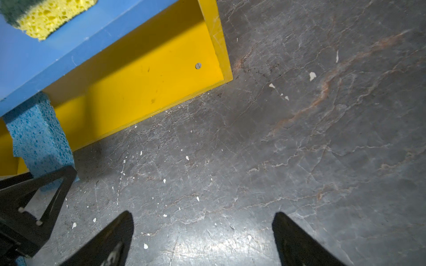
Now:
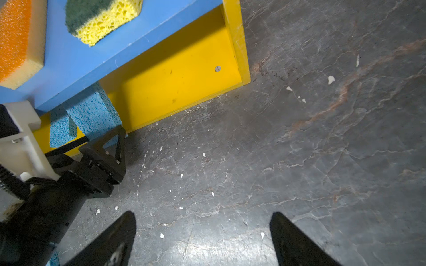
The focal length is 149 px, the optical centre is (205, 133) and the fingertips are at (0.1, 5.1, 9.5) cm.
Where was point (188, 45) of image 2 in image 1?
[166, 41]
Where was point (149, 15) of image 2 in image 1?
[108, 3]
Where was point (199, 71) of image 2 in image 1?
[179, 69]
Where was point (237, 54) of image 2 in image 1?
[217, 49]
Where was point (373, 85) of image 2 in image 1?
[352, 81]
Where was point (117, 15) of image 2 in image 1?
[68, 3]
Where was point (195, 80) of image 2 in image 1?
[174, 78]
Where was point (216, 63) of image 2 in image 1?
[196, 59]
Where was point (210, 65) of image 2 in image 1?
[190, 62]
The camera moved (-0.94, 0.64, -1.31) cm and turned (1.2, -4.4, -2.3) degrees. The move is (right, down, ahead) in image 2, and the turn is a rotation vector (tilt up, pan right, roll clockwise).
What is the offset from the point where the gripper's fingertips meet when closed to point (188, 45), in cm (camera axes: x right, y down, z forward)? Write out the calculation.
Same point in image 1: (166, 41)
Lens distortion: small
Corrected for the turn = (166, 41) rotated by (-1.2, 4.4, 2.3) degrees = (182, 45)
Disparity in x = 182 - 188 = -6 px, too small to triangulate
Estimated depth: about 26.7 cm
Right of the camera: about -2.9 cm
Down from the camera: about -14.6 cm
Offset = (right, down, depth) - fingertips = (-2.9, -14.6, 26.7) - (0.1, 5.1, 9.5) = (-3.0, -19.7, 17.2) cm
Would the fingertips close on that exact spot? no
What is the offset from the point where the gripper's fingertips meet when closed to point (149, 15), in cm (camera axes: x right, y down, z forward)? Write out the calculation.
Same point in image 1: (108, 3)
Lens distortion: small
Corrected for the turn = (108, 3) rotated by (-1.2, 4.4, 2.3) degrees = (130, 11)
Disparity in x = 130 - 149 = -19 px
Pixels from centre = 130 - 205 = -75 px
Depth = (focal length * move right - pixels from centre * move ahead) / disparity = (149 * (-0.94) - (-75) * (-1.31)) / (-19) = (-140.06 - 98.25) / (-19) = -238.31 / (-19) = 12.5 cm
Right of the camera: about -4.7 cm
Down from the camera: about -9.3 cm
Offset = (right, down, depth) - fingertips = (-4.7, -9.3, 12.5) - (0.1, 5.1, 9.5) = (-4.8, -14.4, 3.0) cm
Would the fingertips close on that exact spot? no
